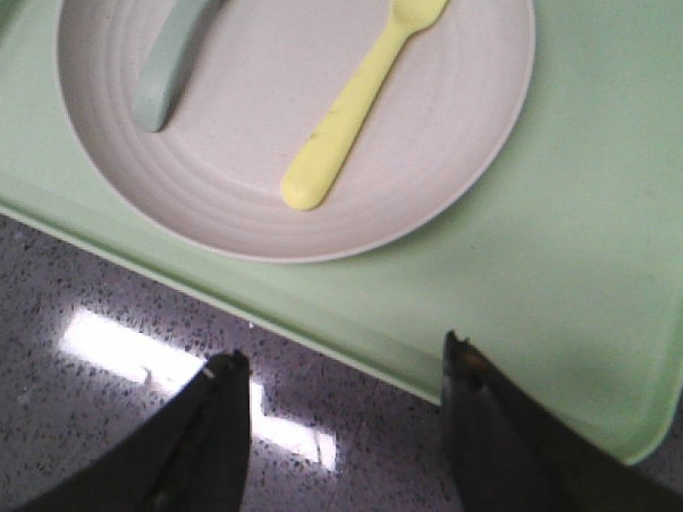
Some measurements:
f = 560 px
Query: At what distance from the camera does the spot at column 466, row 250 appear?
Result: About 10.7 inches from the camera.
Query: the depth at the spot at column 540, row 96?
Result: I'd estimate 11.2 inches.
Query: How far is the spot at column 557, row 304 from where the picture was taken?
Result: Depth: 10.5 inches.
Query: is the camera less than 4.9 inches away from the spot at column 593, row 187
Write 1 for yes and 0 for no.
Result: 0
